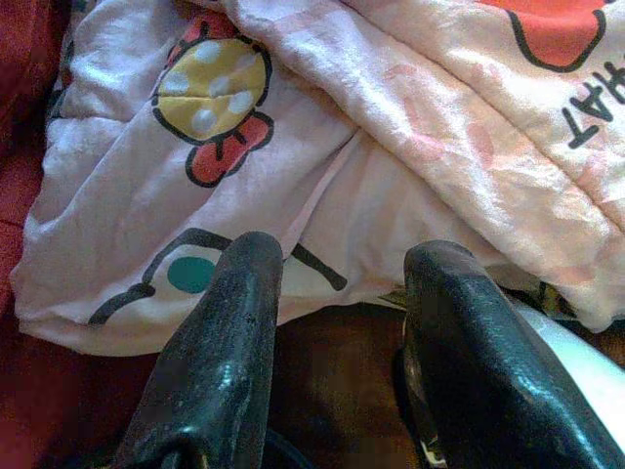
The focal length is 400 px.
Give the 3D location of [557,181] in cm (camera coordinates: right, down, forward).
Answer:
(12.1, -2.6, 19.3)

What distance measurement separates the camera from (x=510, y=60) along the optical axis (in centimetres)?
19.1

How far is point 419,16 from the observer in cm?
19.4

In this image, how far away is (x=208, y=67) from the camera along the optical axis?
0.221 metres

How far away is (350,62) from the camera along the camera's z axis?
0.642 ft

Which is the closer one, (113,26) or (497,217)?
(497,217)

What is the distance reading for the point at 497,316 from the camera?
6.2 centimetres

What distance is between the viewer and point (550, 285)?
21.0cm

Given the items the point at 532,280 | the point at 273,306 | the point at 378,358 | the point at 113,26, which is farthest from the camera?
the point at 378,358

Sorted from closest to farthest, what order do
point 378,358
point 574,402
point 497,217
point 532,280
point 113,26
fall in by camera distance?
point 574,402, point 497,217, point 532,280, point 113,26, point 378,358

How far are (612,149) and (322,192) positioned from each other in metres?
0.146

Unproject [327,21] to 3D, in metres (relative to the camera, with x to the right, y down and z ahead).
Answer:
(0.008, -0.111, 0.202)

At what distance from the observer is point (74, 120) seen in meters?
0.242

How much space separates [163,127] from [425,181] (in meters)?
0.149

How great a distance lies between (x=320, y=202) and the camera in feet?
0.713

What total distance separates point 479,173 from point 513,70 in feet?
0.175

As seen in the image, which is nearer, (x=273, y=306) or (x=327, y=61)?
(x=273, y=306)

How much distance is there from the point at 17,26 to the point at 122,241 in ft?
0.583

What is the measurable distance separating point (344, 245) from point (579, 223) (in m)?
0.121

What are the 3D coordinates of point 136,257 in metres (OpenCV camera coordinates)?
(-0.110, 0.014, 0.244)

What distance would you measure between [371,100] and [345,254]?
0.088m

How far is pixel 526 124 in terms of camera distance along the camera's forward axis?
0.191 metres
